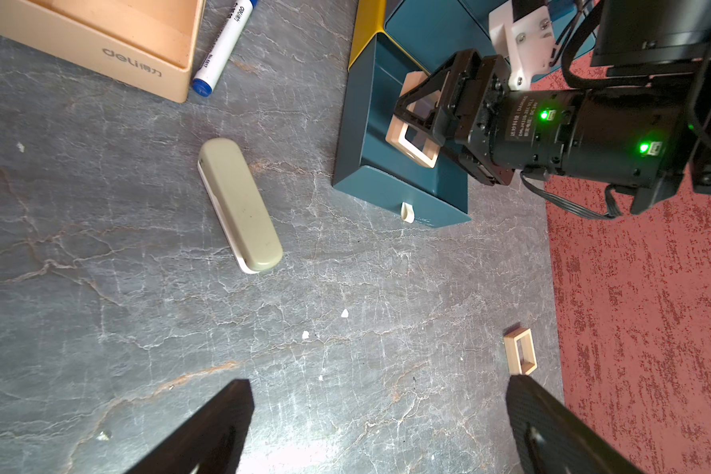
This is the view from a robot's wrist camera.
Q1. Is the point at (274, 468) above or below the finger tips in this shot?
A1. The point at (274, 468) appears below the finger tips in the shot.

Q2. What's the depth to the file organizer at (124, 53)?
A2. It's 18.1 cm away.

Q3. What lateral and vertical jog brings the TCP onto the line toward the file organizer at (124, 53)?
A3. Just 17.3 cm to the left and 11.0 cm up.

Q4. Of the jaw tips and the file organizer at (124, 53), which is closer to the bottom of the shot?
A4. The jaw tips are nearer the bottom of the shot than the file organizer at (124, 53).

